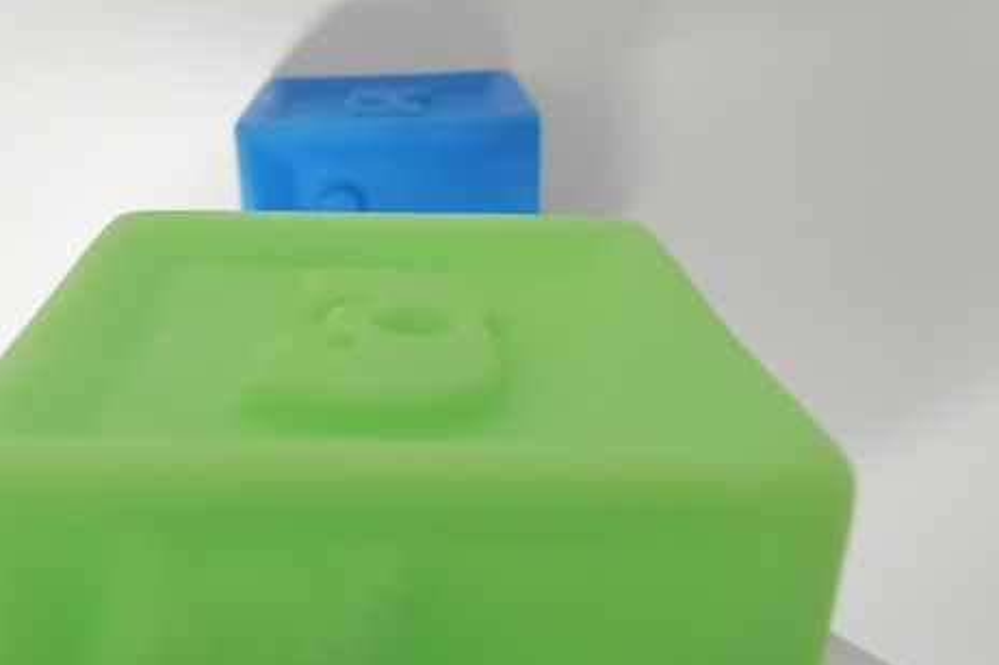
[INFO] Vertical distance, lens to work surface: 24 cm.
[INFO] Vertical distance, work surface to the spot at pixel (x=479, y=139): 5 cm.
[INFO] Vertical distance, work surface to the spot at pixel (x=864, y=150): 0 cm.
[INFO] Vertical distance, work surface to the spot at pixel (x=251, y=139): 5 cm.
